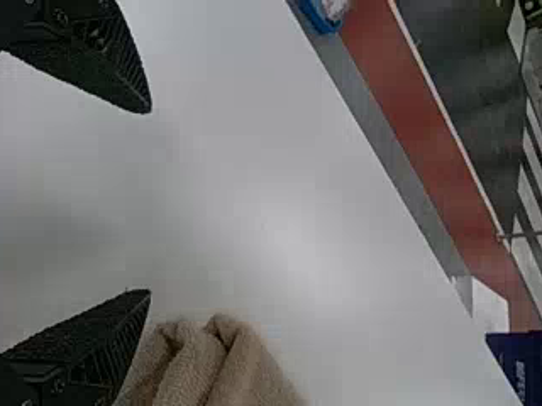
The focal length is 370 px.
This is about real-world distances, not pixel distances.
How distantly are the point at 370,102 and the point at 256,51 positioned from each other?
2074mm

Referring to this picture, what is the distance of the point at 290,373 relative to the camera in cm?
28.7

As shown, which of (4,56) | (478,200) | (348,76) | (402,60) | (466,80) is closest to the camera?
(4,56)

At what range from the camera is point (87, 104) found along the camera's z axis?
22.4cm

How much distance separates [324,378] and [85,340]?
0.740 feet

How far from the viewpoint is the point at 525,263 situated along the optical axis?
3.45 metres

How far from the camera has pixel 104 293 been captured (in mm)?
211

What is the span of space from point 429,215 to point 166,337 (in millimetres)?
2559

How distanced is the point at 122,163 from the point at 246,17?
0.18 m

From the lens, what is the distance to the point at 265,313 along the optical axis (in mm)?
281

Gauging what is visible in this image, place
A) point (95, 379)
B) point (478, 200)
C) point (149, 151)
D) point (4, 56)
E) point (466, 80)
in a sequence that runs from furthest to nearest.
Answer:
point (466, 80) → point (478, 200) → point (149, 151) → point (4, 56) → point (95, 379)

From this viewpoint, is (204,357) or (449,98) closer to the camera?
(204,357)

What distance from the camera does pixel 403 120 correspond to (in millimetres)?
2508

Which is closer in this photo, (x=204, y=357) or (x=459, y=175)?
(x=204, y=357)

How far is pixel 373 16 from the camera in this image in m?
2.36

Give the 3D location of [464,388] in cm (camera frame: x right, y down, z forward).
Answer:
(26.2, 25.1, 47.6)

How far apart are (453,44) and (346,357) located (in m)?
3.65

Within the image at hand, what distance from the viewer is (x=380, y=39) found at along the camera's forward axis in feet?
7.80

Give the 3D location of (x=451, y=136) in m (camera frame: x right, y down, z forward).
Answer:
(1.373, -0.510, 2.693)

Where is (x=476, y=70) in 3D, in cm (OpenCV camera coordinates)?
(206.3, -133.5, 351.7)

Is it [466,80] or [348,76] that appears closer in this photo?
[348,76]

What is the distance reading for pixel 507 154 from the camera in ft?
12.00

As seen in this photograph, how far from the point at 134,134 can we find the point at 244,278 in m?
0.13
